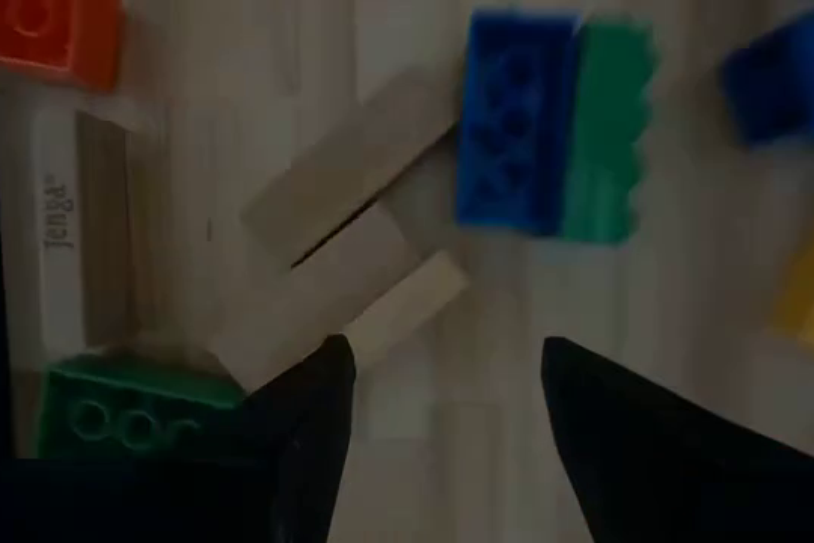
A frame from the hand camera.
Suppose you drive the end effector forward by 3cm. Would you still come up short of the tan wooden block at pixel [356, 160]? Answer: Yes
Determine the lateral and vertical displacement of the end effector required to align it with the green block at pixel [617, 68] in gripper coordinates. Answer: Go 5cm right and 6cm up.
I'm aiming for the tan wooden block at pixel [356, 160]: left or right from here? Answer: Easy: left.
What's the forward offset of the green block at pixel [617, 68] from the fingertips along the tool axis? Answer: That'd be 5cm.
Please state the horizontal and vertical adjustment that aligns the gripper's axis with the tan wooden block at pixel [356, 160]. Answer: Go 3cm left and 4cm up.
